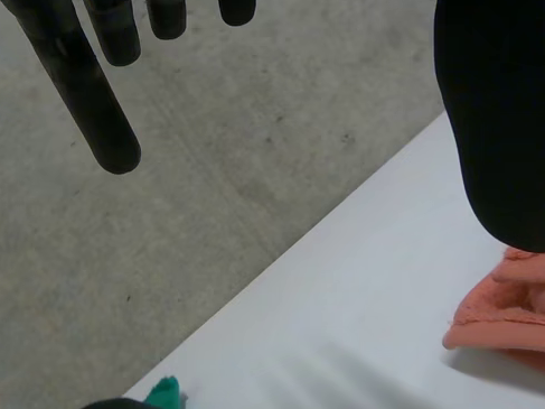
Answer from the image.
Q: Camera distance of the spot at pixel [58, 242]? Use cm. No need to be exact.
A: 59 cm.
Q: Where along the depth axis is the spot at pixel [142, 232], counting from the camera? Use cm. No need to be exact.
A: 62 cm.
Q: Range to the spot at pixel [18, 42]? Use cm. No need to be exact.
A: 57 cm.
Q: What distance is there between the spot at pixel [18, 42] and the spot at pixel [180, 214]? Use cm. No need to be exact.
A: 32 cm.
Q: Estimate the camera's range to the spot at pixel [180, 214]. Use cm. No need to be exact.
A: 64 cm.
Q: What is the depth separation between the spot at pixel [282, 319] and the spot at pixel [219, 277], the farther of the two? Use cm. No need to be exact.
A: 18 cm.
